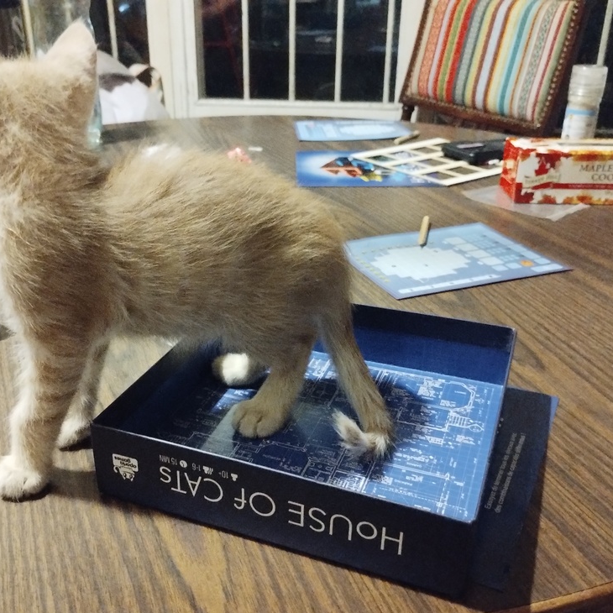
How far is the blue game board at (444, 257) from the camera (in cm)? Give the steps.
Edges: (347, 243), (569, 269)
Actual size ~ 20.1 cm
Size in pixels = sqrt((569 - 347)**2 + (269 - 243)**2) = 224 px
Focal length ~ 700 px
Depth = focal length * actual size / size in pixels = 700 * 20.1 / 224 = 62.8 cm
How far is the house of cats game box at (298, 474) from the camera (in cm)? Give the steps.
Edges: (95, 417), (518, 542)
Actual size ~ 24.5 cm
Size in pixels = sqrt((518 - 95)**2 + (542 - 417)**2) = 441 px
Depth = focal length * actual size / size in pixels = 700 * 24.5 / 441 = 38.9 cm
